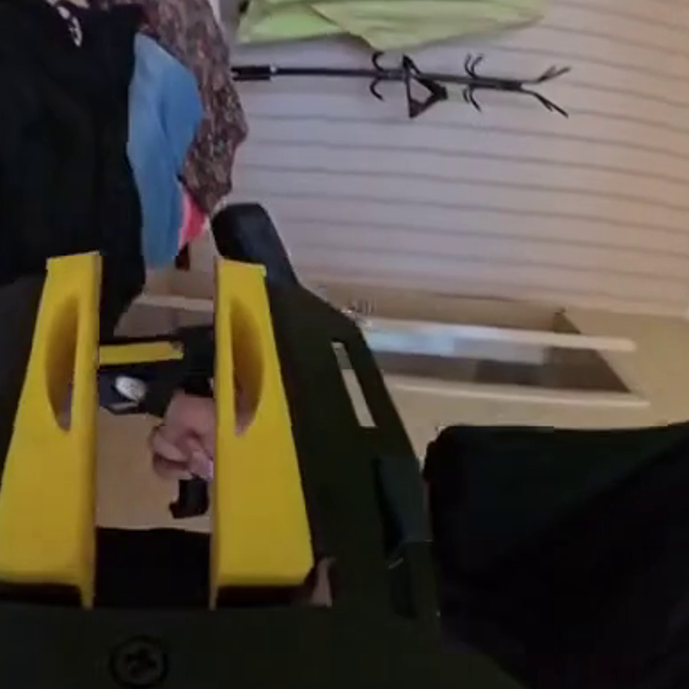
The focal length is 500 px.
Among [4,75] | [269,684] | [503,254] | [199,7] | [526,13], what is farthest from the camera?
[503,254]

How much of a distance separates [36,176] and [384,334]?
1.73 metres

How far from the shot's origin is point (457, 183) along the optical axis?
2143 millimetres

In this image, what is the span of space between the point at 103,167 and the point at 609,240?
2474 mm

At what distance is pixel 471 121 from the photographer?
6.559ft

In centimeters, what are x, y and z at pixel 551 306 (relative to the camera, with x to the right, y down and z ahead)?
(102.9, -15.9, 246.6)

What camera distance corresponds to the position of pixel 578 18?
179.6 centimetres

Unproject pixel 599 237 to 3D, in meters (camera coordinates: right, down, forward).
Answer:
(1.237, -0.452, 2.295)

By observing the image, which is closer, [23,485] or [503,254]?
[23,485]

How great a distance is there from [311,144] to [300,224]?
0.36 metres

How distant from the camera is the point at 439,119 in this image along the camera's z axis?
1.99 meters

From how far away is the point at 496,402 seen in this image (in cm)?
164.2

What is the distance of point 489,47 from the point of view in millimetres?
1817

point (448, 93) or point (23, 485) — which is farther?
point (448, 93)

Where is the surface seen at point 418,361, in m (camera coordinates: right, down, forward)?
(0.293, 0.068, 2.035)

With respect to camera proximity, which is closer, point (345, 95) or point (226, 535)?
point (226, 535)

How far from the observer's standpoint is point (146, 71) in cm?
51.1

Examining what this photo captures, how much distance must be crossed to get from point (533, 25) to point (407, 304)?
1.32 m

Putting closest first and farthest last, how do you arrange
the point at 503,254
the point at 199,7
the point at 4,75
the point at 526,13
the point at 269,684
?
1. the point at 269,684
2. the point at 4,75
3. the point at 199,7
4. the point at 526,13
5. the point at 503,254

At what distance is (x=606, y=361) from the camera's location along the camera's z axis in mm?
1989

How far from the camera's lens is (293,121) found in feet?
6.51

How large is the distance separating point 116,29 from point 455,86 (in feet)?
5.93

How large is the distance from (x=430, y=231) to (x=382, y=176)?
332 mm
